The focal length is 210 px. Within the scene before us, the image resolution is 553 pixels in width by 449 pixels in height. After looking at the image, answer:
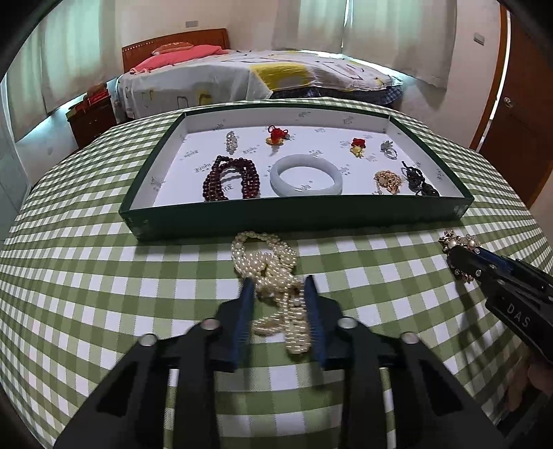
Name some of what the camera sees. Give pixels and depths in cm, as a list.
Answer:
- checked cloth [103, 276]: 12.4 cm
- pearls [273, 276]: 12.9 cm

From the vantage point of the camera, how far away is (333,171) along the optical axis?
0.670 feet

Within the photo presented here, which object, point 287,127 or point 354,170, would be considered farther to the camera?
point 287,127

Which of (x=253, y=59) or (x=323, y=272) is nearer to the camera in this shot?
(x=323, y=272)

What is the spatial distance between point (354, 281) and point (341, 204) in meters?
0.053

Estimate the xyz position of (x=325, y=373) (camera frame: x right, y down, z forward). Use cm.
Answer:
(2.5, 7.9, 9.7)

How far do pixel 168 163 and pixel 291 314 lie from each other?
205mm

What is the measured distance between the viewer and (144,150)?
25.0cm

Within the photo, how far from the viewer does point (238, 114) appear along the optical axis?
0.883ft

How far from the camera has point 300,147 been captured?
0.246m

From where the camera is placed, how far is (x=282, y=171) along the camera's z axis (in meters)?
0.208

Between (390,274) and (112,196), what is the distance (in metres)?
0.288

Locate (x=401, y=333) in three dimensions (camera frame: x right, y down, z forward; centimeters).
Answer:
(8.0, 6.7, 11.0)

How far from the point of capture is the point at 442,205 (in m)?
0.155

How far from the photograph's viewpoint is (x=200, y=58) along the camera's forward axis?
138.4 centimetres

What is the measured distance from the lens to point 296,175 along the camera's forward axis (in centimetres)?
20.5

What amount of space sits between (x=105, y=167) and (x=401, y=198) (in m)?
0.371

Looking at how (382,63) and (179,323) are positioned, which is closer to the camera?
(179,323)
